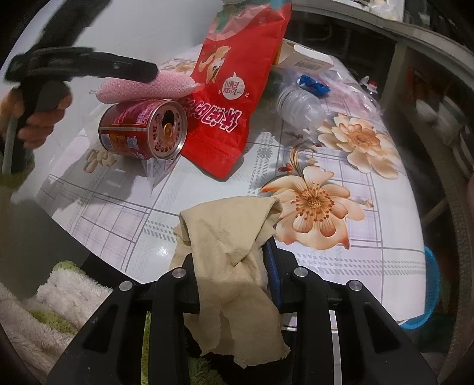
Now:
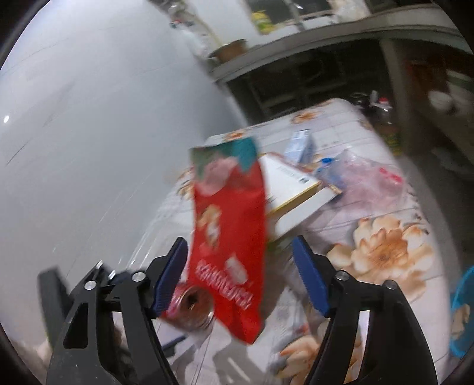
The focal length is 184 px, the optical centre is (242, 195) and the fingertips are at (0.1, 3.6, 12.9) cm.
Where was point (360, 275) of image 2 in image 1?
[339, 142]
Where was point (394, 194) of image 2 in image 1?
[369, 111]
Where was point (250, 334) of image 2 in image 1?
[225, 166]
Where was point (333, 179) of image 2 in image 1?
[322, 80]
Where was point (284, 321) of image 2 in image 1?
[266, 158]
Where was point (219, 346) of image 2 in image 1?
[181, 184]
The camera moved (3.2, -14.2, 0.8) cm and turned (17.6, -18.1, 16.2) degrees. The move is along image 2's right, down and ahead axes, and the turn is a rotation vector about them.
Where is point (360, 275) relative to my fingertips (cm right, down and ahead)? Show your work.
In image 1: (339, 142)
Lens distortion: too large to triangulate
Estimated depth ~ 16.4 cm
Right of the camera ~ 13.5 cm
Down from the camera ~ 9.2 cm
Offset = (right, down, depth) - fingertips = (13.5, 9.2, 16.4) - (0.1, 3.6, 12.9) = (13.4, 5.6, 3.5) cm
Would closing now pinch that exact spot? no
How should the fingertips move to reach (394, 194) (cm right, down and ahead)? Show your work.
In image 1: (369, 111)
Lens distortion: too large to triangulate
Estimated depth ~ 20.4 cm
Right of the camera ~ 22.6 cm
Down from the camera ~ -0.2 cm
Offset = (right, down, depth) - fingertips = (22.6, -0.2, 20.4) - (0.1, 3.6, 12.9) = (22.5, -3.8, 7.5) cm
Would closing now pinch that exact spot? no
